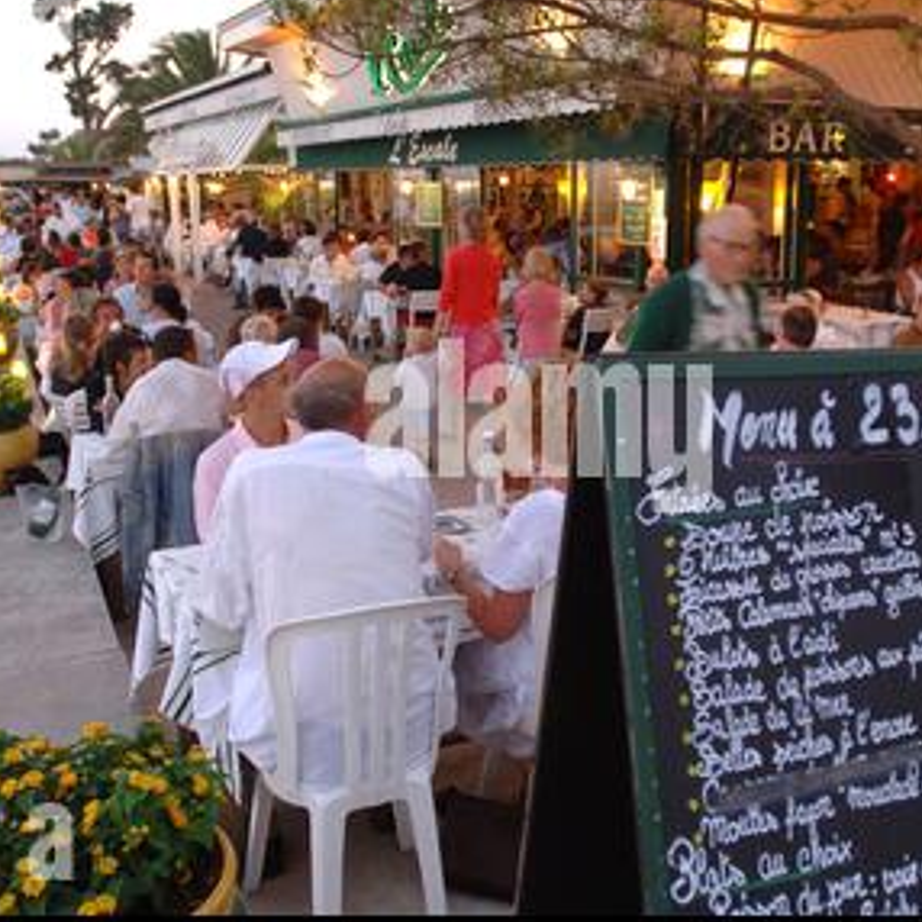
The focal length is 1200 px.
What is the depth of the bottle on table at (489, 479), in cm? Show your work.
Edge pixels: (484, 431), (491, 523)
True span ≈ 35.8 cm
Apparent span = √((491 - 484)² + (523 - 431)²) = 92 px
Distance from the camera = focal length × true span / apparent span = 1200 × 35.8 / 92 = 467.0 cm
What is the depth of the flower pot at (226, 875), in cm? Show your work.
Edge pixels: (225, 831), (195, 915)
True span ≈ 18.4 cm
Apparent span = √((225 - 195)² + (915 - 831)²) = 89 px
Distance from the camera = focal length × true span / apparent span = 1200 × 18.4 / 89 = 248.1 cm
